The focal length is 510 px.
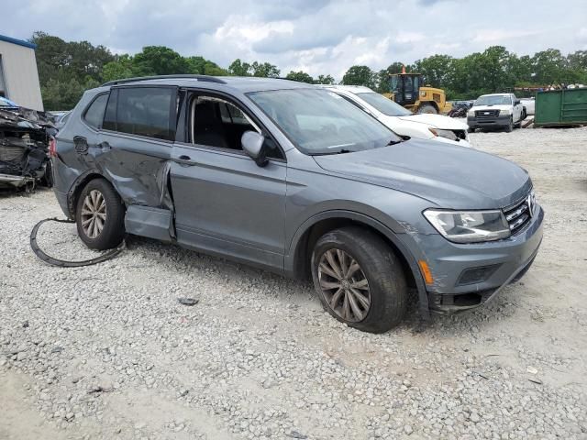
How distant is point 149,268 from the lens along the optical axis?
5.07 m

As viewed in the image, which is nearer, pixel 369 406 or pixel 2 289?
pixel 369 406

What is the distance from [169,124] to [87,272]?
5.54 ft

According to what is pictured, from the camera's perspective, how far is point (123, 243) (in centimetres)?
549

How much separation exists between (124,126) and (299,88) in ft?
5.91

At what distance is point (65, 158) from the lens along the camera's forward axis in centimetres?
556

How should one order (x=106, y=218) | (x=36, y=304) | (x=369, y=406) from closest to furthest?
(x=369, y=406)
(x=36, y=304)
(x=106, y=218)

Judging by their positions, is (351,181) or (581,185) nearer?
(351,181)

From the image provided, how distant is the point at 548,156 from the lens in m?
12.7

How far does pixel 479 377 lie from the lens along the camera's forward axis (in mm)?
3102

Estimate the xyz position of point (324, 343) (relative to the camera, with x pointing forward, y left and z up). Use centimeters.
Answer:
(355, -21, -86)

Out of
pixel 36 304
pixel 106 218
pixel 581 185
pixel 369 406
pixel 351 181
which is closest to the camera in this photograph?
pixel 369 406

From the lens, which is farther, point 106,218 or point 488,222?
point 106,218

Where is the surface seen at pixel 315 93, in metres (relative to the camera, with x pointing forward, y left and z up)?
(4.82, -0.21, 1.21)

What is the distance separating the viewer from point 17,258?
548 centimetres

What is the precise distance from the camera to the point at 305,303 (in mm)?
4164

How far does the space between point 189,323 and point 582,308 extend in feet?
9.89

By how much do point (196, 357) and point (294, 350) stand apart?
0.67 m

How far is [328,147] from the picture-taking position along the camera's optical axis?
13.1 ft

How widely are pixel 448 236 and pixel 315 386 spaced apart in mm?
1241

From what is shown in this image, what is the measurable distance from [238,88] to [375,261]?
1.95 m

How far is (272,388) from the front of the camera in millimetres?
3078

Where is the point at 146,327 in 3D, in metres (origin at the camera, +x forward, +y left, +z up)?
(3.86, 1.12, -0.82)
